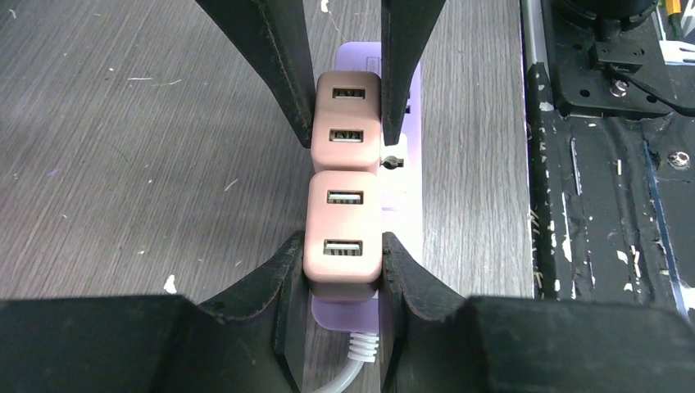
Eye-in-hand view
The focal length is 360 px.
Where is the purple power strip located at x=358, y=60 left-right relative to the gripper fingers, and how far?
0.9 centimeters right.
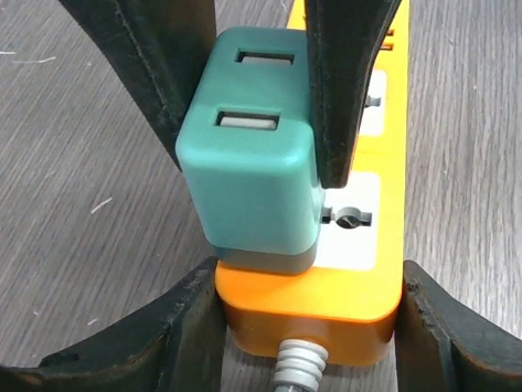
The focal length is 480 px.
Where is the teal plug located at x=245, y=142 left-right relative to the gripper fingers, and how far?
1.0 centimeters left.
